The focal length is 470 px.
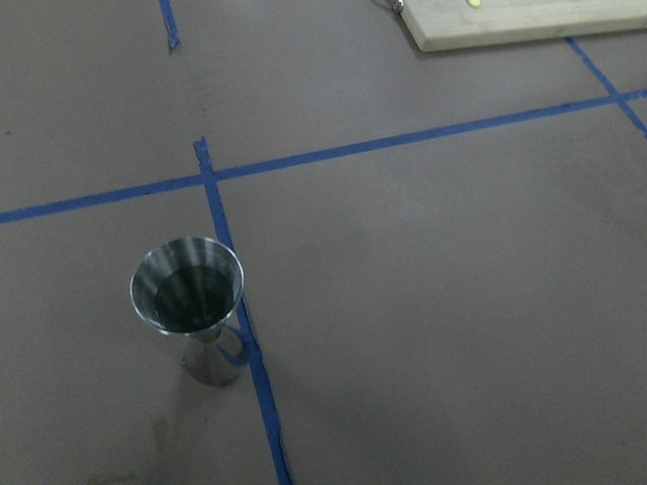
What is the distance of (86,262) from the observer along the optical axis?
32.7 cm

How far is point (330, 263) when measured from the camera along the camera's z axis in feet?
1.129

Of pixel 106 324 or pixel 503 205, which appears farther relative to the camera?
pixel 503 205

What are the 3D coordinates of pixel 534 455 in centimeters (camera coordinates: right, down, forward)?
(13.2, 13.2, 29.4)

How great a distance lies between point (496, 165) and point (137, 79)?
320mm

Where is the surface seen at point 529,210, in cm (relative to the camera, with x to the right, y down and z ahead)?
(16.7, -2.8, 38.3)

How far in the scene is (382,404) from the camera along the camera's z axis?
30.0cm

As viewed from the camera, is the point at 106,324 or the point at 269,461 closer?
the point at 269,461

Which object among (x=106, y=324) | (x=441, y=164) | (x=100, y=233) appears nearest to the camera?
(x=106, y=324)

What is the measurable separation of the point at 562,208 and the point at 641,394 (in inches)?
5.91

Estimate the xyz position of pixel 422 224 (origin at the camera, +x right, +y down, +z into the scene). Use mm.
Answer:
(76, -16, 367)

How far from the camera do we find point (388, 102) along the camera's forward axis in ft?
1.397

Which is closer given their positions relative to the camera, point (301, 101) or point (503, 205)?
point (503, 205)

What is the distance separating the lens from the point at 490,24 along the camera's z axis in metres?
0.466

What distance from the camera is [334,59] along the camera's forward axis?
446 millimetres

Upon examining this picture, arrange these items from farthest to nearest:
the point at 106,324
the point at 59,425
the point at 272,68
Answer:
the point at 272,68
the point at 106,324
the point at 59,425

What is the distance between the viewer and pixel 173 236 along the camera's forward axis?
0.342m

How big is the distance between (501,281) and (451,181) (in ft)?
0.306

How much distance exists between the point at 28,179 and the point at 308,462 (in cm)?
28.8

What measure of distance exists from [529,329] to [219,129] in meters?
0.286

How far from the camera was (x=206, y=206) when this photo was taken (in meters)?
0.357

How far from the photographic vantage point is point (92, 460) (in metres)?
0.270

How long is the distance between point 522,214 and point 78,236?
33.9 cm
